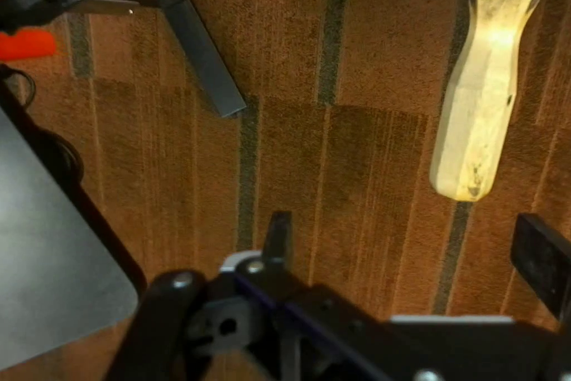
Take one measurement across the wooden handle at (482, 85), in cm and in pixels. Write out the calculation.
Actual size ~ 3.6 cm
Opposite edges: (450, 78), (516, 94)
Size in the image = sqrt((516 - 450)**2 + (94 - 78)**2) = 68 px
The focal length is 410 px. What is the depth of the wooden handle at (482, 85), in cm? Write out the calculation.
Depth = focal length * actual size / size in the image = 410 * 3.6 / 68 = 21.7 cm
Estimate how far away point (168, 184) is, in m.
1.15
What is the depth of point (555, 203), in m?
1.19
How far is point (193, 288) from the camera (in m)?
0.10
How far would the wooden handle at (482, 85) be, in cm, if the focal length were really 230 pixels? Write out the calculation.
Depth = focal length * actual size / size in the image = 230 * 3.6 / 68 = 12.2 cm
